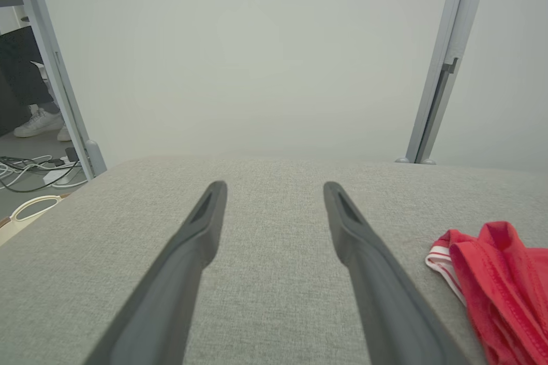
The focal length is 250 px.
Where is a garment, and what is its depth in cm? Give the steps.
Location: (15, 45)
Endpoints: (9, 32), (34, 103)
Apparent size = sqrt((34 - 9)**2 + (103 - 32)**2) = 75 px
Actual size ~ 40.0 cm
Depth = focal length * actual size / apparent size = 250 * 40.0 / 75 = 133.3 cm
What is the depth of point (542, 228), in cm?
25.9
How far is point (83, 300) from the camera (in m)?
0.20
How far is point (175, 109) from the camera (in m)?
0.73
